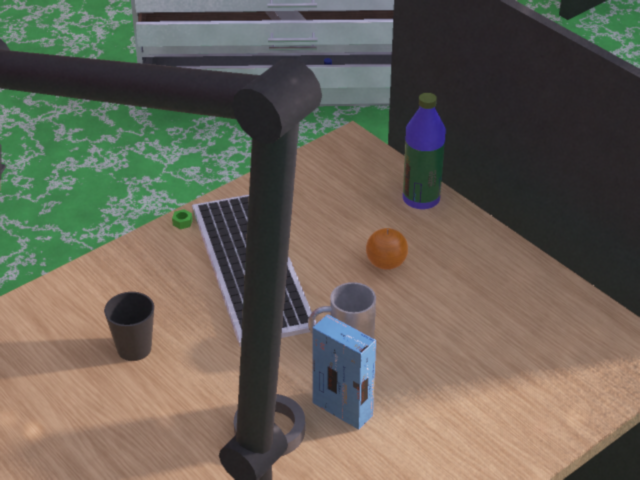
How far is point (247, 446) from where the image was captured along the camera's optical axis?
171.8 centimetres

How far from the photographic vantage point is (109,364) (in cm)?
210.2

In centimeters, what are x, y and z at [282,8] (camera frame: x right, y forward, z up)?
(-9.8, 346.8, 60.2)

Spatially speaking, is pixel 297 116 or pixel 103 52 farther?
pixel 103 52

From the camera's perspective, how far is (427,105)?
2267 millimetres

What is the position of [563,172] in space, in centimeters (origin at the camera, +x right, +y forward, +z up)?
(42.8, 234.3, 11.9)

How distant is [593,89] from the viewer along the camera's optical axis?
2196mm

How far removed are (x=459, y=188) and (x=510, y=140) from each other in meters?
0.214

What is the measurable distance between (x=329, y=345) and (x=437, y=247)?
451mm

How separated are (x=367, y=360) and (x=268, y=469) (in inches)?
9.82

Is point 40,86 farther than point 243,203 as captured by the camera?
No

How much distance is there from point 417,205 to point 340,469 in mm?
614

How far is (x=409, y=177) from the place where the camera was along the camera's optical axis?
2359mm

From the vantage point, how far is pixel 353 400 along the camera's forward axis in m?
1.966

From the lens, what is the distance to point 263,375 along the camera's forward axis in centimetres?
161.9

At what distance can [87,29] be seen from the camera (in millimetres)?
4072

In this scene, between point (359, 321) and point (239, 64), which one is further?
point (239, 64)
